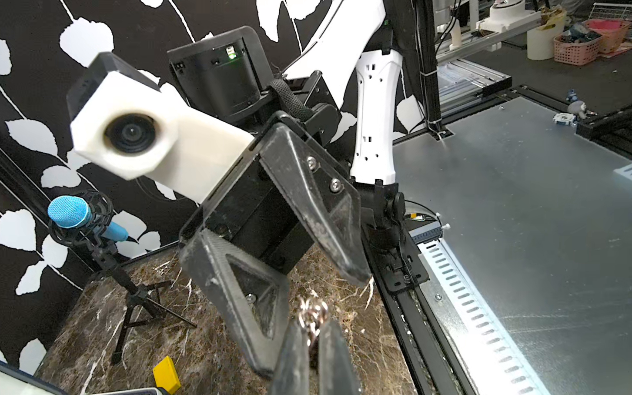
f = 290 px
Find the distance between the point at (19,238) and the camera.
0.685 m

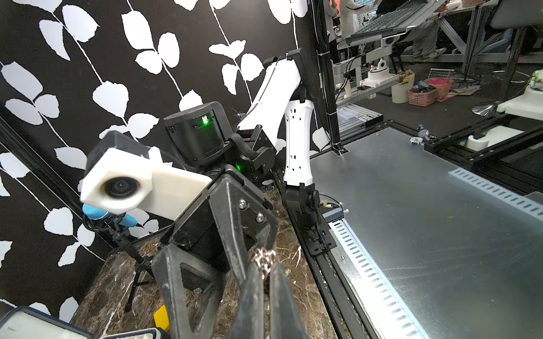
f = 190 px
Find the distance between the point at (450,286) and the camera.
0.354 m

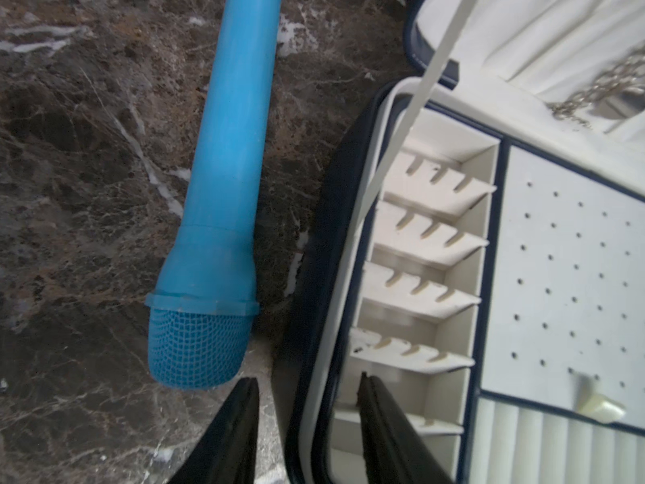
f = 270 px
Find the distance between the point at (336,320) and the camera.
0.095 m

